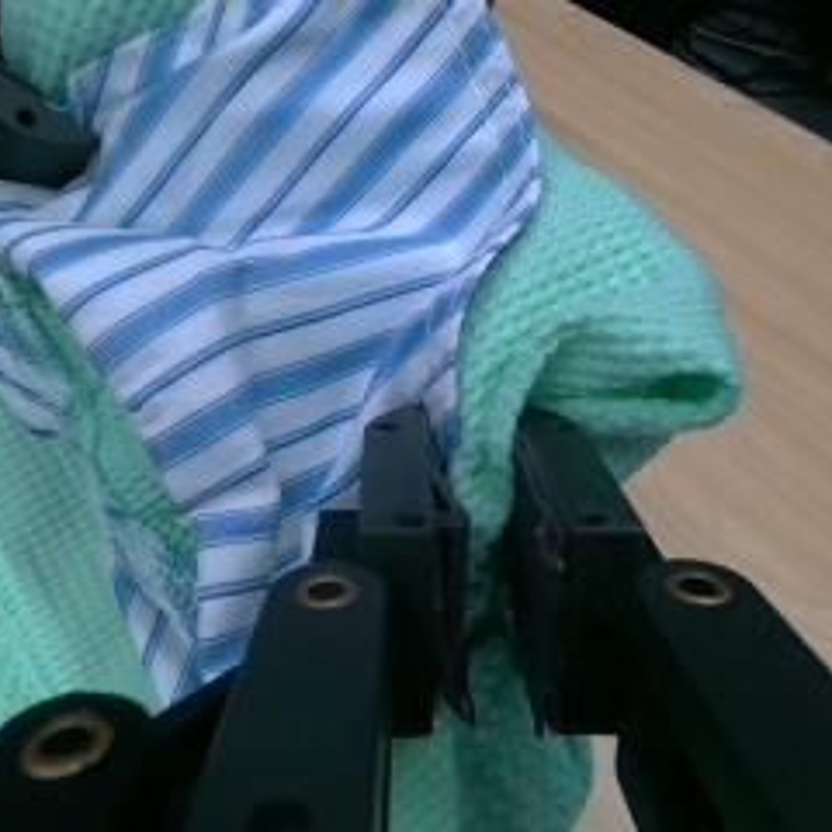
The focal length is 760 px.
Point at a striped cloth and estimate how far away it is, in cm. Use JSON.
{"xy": [254, 258], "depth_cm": 9.7}
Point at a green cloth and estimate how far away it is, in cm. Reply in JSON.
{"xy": [598, 341], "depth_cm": 9.6}
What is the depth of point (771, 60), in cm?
169.6
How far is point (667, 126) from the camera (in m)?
0.414
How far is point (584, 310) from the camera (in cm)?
9.6
